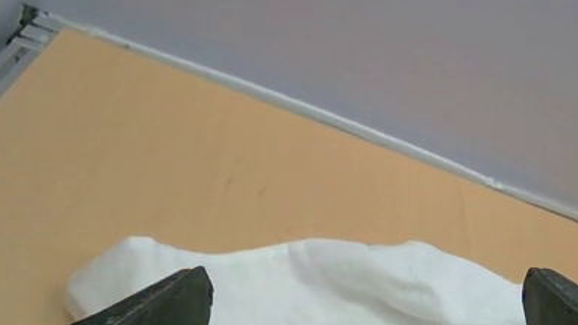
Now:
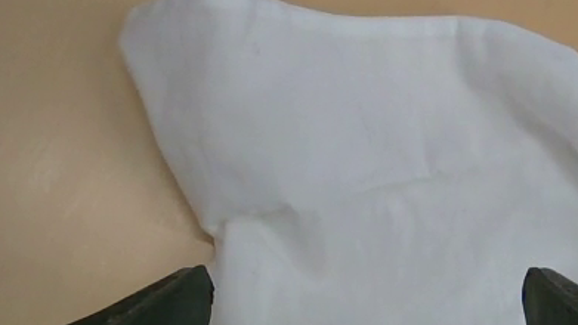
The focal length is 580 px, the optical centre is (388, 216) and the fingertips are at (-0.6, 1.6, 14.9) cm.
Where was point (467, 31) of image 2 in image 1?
[294, 249]
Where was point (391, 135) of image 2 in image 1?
[260, 317]
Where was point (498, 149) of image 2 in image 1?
[335, 314]
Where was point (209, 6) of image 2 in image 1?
[132, 248]
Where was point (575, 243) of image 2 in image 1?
out of view
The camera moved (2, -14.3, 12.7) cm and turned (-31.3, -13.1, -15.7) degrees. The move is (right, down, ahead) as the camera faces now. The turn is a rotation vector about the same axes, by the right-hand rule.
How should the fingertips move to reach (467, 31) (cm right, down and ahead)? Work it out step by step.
In image 1: (294, 249)
Lens distortion: small
Corrected for the turn = (294, 249) rotated by (31.3, 13.1, 15.7) degrees = (468, -101)
Shift in y = -101 - 31 = -132 px
Pixels from centre = -101 - 216 = -317 px
Depth = (focal length * move down - pixels from centre * move ahead) / shift = (580 * (-14.3) - (-317) * 12.7) / (-132) = (-8294 - (-4025.9)) / (-132) = -4268.1 / (-132) = 32.3 cm
Right of the camera = (x - centre x) * depth / focal length = (467 - 388) * 32.3 / 580 = 4.4 cm
Down from the camera = (y - centre y) * depth / focal length = (31 - 216) * 32.3 / 580 = -10.3 cm
Offset = (right, down, depth) - fingertips = (4.4, -10.3, 32.3) - (-0.6, 1.6, 14.9) = (5.0, -11.9, 17.4) cm
Between the fingers? no
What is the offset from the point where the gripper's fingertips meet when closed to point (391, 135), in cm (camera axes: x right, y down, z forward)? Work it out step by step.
In image 1: (260, 317)
Lens distortion: small
Corrected for the turn = (260, 317) rotated by (31.3, 13.1, 15.7) degrees = (415, -30)
Shift in y = -30 - 135 = -165 px
Pixels from centre = -30 - 216 = -246 px
Depth = (focal length * move down - pixels from centre * move ahead) / shift = (580 * (-14.3) - (-246) * 12.7) / (-165) = (-8294 - (-3124.2)) / (-165) = -5169.8 / (-165) = 31.3 cm
Right of the camera = (x - centre x) * depth / focal length = (391 - 388) * 31.3 / 580 = 0.2 cm
Down from the camera = (y - centre y) * depth / focal length = (135 - 216) * 31.3 / 580 = -4.4 cm
Offset = (right, down, depth) - fingertips = (0.2, -4.4, 31.3) - (-0.6, 1.6, 14.9) = (0.8, -6.0, 16.4) cm
Between the fingers? no
